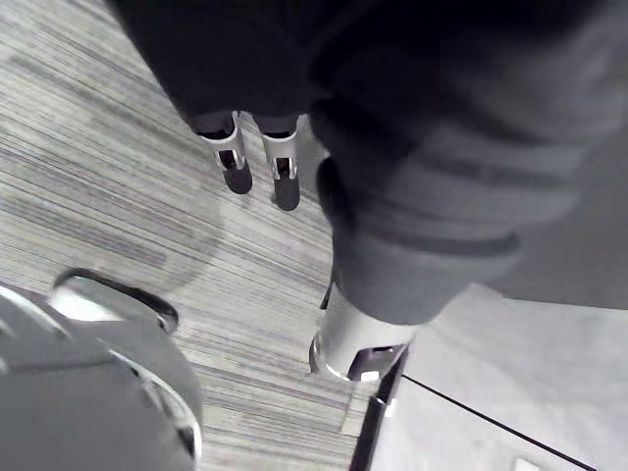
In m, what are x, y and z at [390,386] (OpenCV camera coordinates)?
(0.153, 0.314, 0.673)

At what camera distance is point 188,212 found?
1.700 feet

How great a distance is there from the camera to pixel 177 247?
510 millimetres

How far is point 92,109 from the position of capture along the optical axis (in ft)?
1.533

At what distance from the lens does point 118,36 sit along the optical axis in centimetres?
48.7

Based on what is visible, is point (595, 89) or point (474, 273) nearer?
point (595, 89)

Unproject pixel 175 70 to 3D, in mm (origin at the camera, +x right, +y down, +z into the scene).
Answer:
(-39, -47, 78)

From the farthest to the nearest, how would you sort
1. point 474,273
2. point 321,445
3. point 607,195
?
1. point 321,445
2. point 607,195
3. point 474,273

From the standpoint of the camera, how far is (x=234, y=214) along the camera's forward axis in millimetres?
551

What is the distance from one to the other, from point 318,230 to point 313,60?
584mm

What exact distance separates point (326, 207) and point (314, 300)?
0.575 m

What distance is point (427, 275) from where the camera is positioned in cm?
6.3

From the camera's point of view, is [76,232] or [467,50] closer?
[467,50]

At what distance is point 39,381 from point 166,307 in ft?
1.454

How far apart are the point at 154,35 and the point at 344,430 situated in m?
0.746

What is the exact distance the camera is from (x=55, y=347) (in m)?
0.163

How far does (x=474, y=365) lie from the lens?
0.517 meters

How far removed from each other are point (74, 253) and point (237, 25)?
0.539 m

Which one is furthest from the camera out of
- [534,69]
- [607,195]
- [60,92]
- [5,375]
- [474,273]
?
[60,92]

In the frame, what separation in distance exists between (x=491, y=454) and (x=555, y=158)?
1.792 feet

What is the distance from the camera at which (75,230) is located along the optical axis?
0.458 metres

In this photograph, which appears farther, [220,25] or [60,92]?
[60,92]

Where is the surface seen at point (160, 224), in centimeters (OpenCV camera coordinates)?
(-27.2, -3.9, 50.0)
